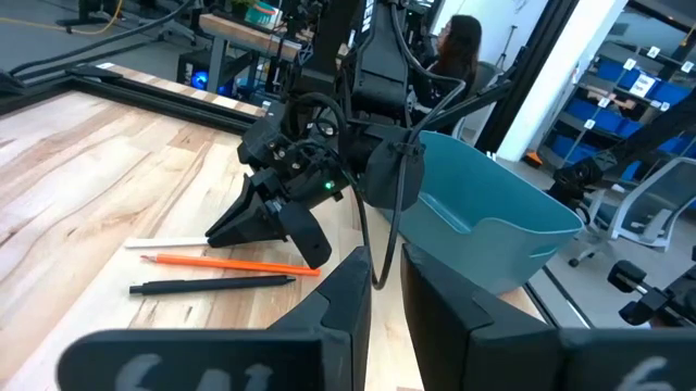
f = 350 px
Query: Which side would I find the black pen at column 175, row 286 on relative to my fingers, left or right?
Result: Left.
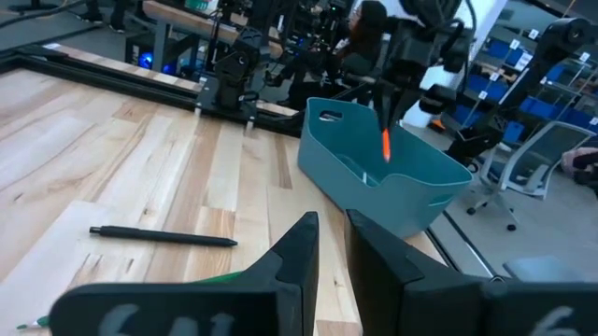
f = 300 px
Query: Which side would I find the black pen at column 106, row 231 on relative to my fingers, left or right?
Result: Left.
